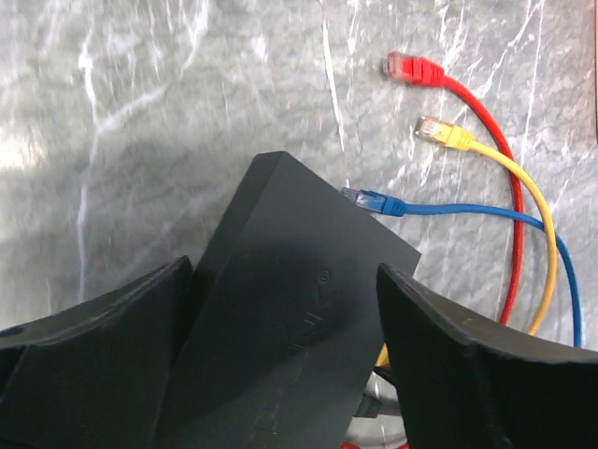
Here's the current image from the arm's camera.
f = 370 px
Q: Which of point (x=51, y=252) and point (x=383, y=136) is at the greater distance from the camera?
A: Point (x=383, y=136).
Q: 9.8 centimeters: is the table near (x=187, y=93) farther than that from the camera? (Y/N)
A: Y.
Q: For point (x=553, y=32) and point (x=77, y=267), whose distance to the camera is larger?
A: Point (x=553, y=32).
